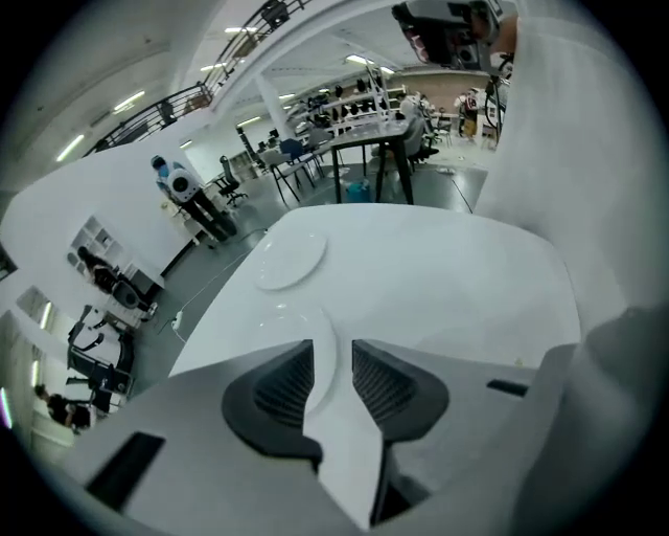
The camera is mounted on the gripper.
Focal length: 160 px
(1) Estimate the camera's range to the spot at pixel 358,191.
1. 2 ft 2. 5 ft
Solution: 2
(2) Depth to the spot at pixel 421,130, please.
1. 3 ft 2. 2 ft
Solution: 1
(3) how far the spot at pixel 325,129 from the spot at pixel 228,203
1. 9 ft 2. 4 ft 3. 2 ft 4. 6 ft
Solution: 1
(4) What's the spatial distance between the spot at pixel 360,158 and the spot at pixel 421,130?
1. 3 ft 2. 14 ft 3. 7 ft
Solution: 3
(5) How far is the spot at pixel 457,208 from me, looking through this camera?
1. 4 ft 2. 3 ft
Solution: 1
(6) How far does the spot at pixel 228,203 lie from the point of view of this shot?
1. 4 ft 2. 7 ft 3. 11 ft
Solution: 3
